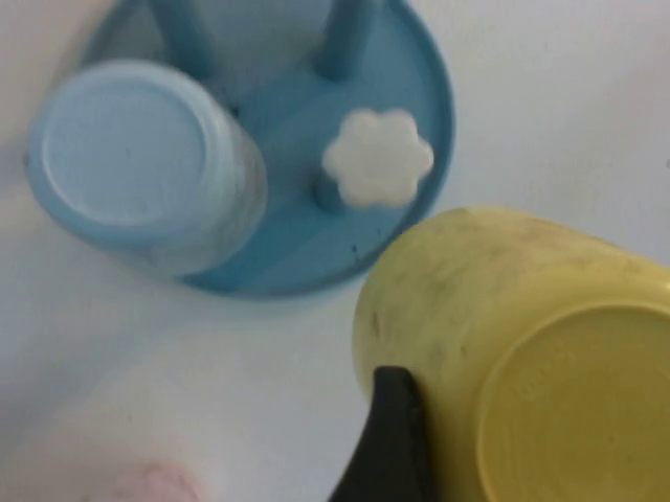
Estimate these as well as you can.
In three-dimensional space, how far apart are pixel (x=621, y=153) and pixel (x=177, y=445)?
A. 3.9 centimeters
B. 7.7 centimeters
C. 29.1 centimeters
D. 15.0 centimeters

C

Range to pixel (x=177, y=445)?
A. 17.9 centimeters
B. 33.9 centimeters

B

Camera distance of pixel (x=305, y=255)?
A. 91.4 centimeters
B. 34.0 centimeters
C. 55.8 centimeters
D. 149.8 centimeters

B

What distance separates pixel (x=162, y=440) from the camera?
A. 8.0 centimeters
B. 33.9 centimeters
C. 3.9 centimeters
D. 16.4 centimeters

B

